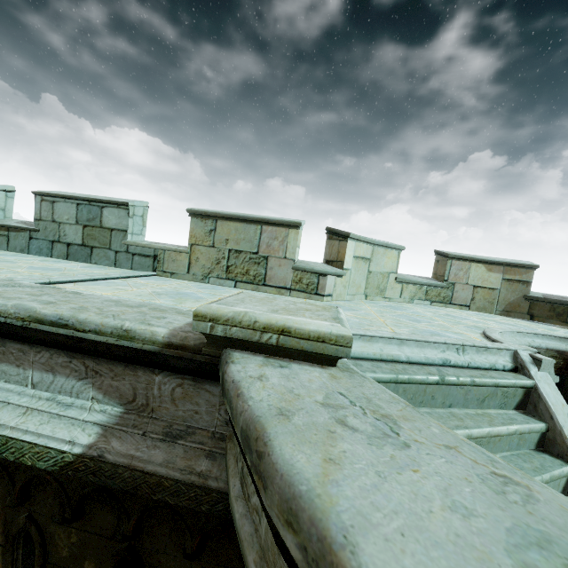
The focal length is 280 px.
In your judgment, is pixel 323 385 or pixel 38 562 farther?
pixel 38 562

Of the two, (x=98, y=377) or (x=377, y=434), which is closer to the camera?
(x=377, y=434)

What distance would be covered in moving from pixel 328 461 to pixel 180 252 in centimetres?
557

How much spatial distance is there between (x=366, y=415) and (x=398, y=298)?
21.9ft

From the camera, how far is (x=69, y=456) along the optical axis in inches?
78.6

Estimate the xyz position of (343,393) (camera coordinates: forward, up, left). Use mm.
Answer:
(1390, -536, -293)

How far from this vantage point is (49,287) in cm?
271

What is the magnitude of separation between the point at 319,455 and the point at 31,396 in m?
2.50

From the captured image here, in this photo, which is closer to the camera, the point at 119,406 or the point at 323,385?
the point at 323,385

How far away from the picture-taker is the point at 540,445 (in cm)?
271

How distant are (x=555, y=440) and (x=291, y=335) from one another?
2.92m

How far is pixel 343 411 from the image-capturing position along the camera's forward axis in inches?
48.0

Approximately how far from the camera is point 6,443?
6.79ft

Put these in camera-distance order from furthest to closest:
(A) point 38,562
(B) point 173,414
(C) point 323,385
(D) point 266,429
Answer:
(A) point 38,562 > (B) point 173,414 > (C) point 323,385 > (D) point 266,429

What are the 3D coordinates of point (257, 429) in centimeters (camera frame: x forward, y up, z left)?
(104, -53, 10)

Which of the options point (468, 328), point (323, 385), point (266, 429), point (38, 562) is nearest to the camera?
point (266, 429)

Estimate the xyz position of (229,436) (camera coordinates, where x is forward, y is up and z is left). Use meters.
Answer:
(2.01, -1.08, 0.39)

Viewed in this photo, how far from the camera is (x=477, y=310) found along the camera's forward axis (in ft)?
25.1

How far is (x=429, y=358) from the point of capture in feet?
9.66

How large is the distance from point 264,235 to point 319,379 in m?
4.35

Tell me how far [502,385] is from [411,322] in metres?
1.75

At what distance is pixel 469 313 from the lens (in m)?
6.94

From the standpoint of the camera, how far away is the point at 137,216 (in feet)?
20.4
